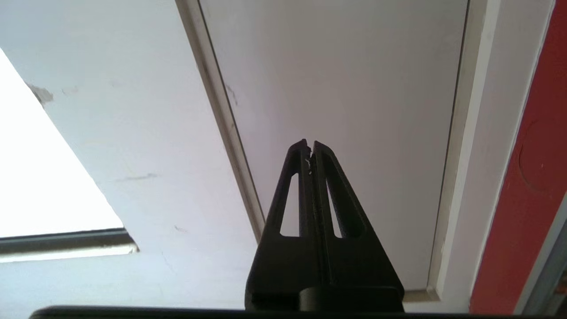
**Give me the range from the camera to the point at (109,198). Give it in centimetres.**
About 80.8 centimetres

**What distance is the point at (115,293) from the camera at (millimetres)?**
About 1087 millimetres

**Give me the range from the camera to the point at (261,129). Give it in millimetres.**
About 696 millimetres

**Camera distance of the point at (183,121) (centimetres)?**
About 66.2 centimetres

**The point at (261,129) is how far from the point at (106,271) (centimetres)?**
About 79.9 centimetres

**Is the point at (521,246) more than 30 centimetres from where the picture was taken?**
Yes

